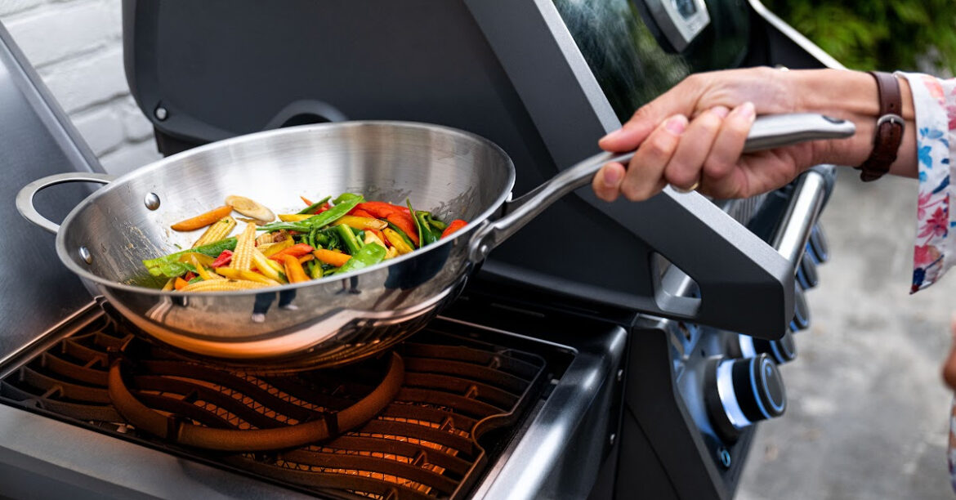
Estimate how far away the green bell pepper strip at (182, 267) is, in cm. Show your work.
Edge pixels: (145, 267), (236, 243)
Actual size ~ 8.8 cm
Size in pixels = sqrt((236 - 145)**2 + (267 - 243)**2) = 94 px
Focal length ~ 810 px
Distance from the camera = focal length * actual size / size in pixels = 810 * 8.8 / 94 = 75.8 cm
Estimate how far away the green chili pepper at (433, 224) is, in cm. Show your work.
Edge pixels: (415, 213), (443, 233)
Actual size ~ 3.5 cm
Size in pixels = sqrt((443 - 415)**2 + (233 - 213)**2) = 34 px
Distance from the camera = focal length * actual size / size in pixels = 810 * 3.5 / 34 = 83.4 cm
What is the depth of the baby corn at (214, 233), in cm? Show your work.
Edge pixels: (192, 247), (236, 219)
Actual size ~ 5.1 cm
Size in pixels = sqrt((236 - 192)**2 + (247 - 219)**2) = 52 px
Distance from the camera = focal length * actual size / size in pixels = 810 * 5.1 / 52 = 79.4 cm
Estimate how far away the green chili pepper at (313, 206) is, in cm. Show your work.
Edge pixels: (302, 200), (331, 197)
Actual size ~ 3.0 cm
Size in pixels = sqrt((331 - 302)**2 + (200 - 197)**2) = 29 px
Distance from the camera = focal length * actual size / size in pixels = 810 * 3.0 / 29 = 83.8 cm
